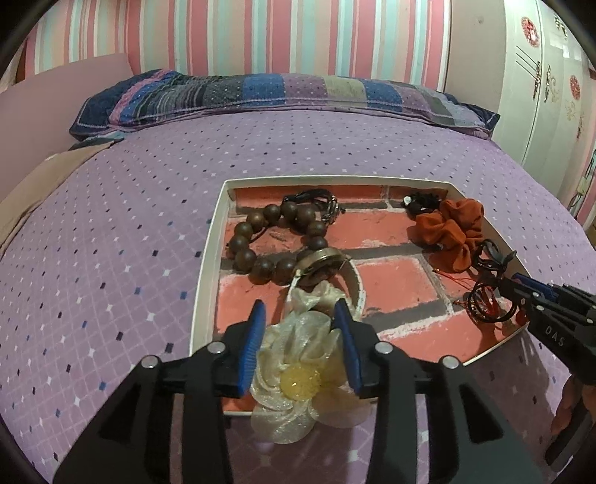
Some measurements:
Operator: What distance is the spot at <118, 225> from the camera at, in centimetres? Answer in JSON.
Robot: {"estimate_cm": 25.2}
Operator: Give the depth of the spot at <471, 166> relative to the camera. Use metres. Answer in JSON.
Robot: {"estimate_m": 0.461}
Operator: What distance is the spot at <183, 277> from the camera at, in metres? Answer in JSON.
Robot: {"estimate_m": 0.195}
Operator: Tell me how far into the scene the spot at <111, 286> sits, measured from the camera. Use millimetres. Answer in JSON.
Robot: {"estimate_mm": 177}
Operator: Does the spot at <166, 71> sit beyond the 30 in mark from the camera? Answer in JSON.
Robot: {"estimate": true}
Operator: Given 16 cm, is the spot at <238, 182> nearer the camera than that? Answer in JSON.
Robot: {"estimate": false}
